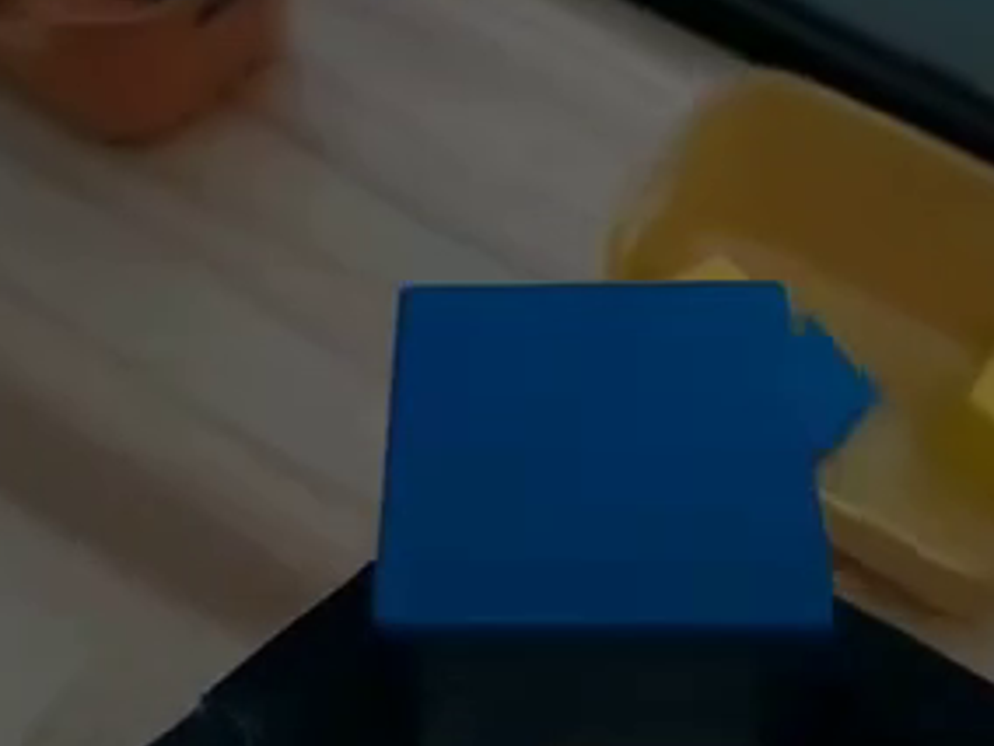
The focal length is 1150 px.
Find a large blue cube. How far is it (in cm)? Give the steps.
Position in the image: (621, 411)
Opposite edges: (383, 521), (820, 521)
Apparent size = 820 − 383 = 437 px
Actual size ≈ 3.3 cm
Depth = focal length × actual size ÷ apparent size = 1150 × 3.3 ÷ 437 = 8.7 cm
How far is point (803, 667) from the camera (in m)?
0.083
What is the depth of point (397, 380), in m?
0.093
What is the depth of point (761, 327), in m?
0.095
